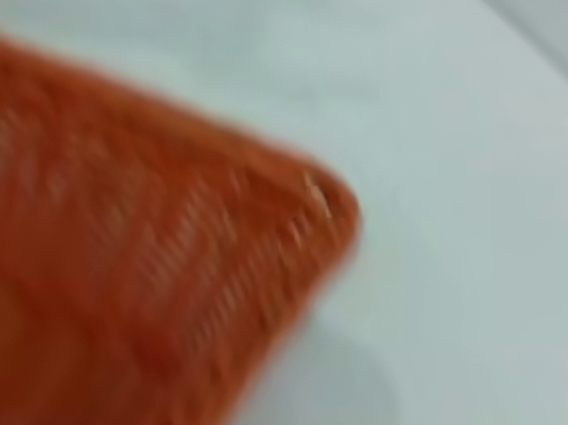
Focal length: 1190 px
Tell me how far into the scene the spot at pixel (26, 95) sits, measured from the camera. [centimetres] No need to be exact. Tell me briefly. In this image, the depth of the spot at pixel (26, 95) is roughly 39 centimetres.
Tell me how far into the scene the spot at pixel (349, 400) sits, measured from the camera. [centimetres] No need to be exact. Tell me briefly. In this image, the depth of the spot at pixel (349, 400) is roughly 42 centimetres.
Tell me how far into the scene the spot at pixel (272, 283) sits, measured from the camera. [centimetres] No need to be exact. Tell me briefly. In this image, the depth of the spot at pixel (272, 283) is roughly 34 centimetres.
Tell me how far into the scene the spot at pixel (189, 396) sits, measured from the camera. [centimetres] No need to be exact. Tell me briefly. In this image, the depth of the spot at pixel (189, 396) is roughly 29 centimetres.
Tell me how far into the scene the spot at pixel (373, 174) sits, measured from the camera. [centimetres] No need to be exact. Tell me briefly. In this image, the depth of the spot at pixel (373, 174) is roughly 52 centimetres.
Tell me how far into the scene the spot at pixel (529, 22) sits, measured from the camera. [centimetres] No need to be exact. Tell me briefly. In this image, the depth of the spot at pixel (529, 22) is roughly 63 centimetres.
